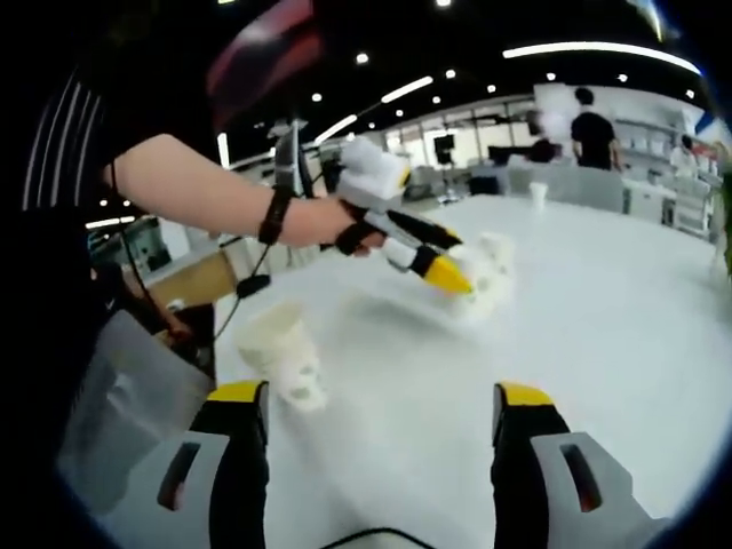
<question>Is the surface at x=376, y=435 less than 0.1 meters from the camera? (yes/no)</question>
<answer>no</answer>
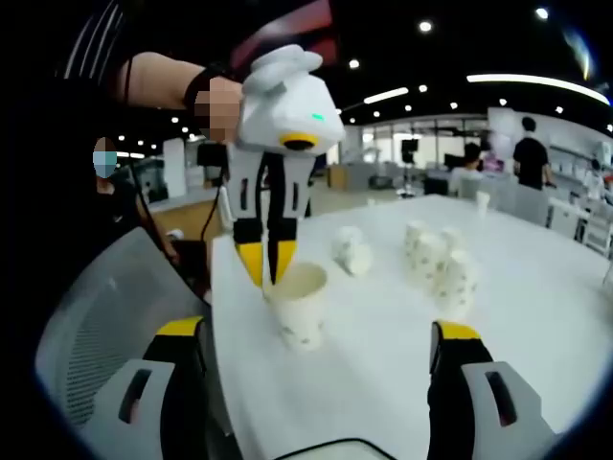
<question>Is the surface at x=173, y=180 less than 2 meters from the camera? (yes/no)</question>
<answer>no</answer>
